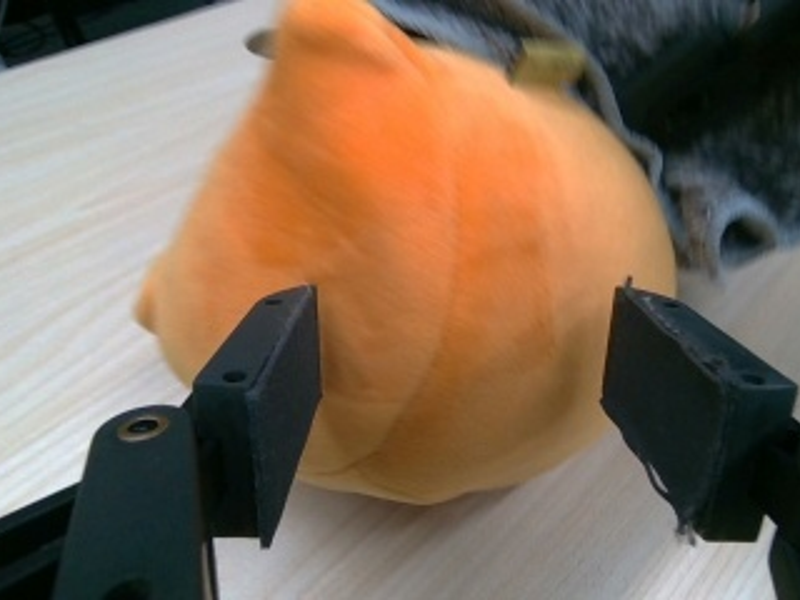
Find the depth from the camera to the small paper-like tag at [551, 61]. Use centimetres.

13.1 centimetres

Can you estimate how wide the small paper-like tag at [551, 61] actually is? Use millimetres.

11 millimetres

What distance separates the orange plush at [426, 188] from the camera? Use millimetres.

114 millimetres

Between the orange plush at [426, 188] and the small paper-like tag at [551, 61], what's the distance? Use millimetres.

49 millimetres

